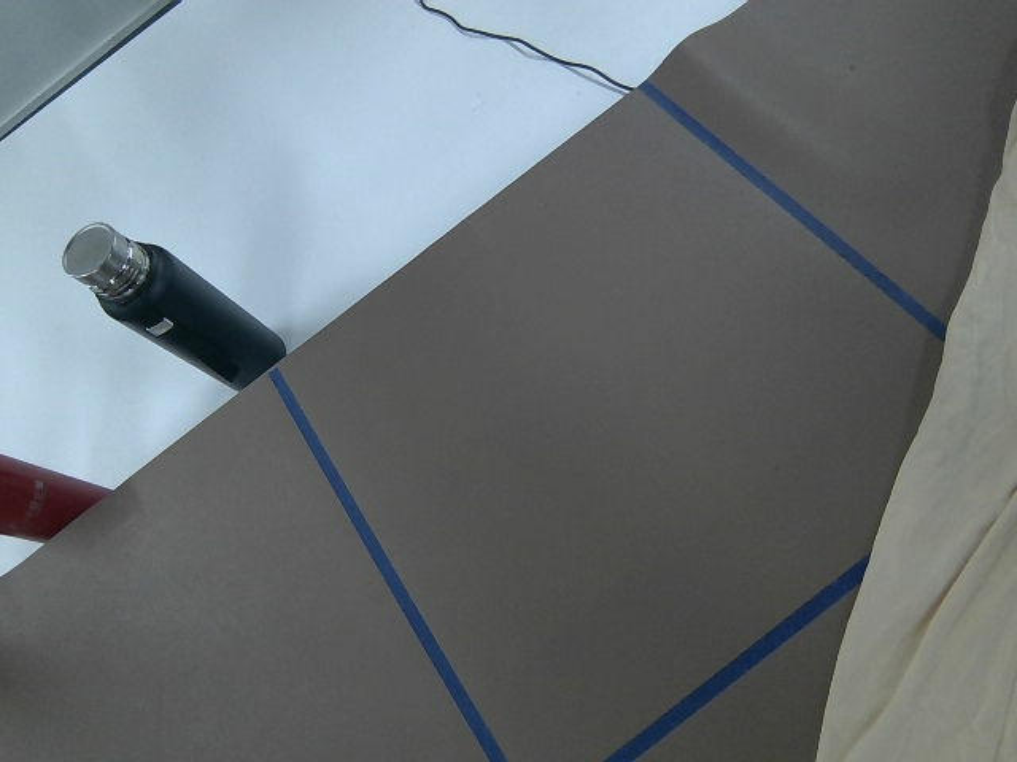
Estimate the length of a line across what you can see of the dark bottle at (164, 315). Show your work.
Physical span ≈ 6.6 cm
Edge pixels: (149, 339), (193, 273)
Apparent span = sqrt((193 - 149)^2 + (339 - 273)^2) = 79 px
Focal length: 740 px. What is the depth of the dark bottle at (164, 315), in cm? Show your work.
Depth = focal length * physical span / apparent span = 740 * 6.6 / 79 = 61.8 cm
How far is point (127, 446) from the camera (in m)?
0.776
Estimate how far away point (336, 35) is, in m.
0.918
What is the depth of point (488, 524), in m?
0.532
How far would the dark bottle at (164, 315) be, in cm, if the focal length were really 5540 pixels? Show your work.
Depth = focal length * physical span / apparent span = 5540 * 6.6 / 79 = 462.8 cm
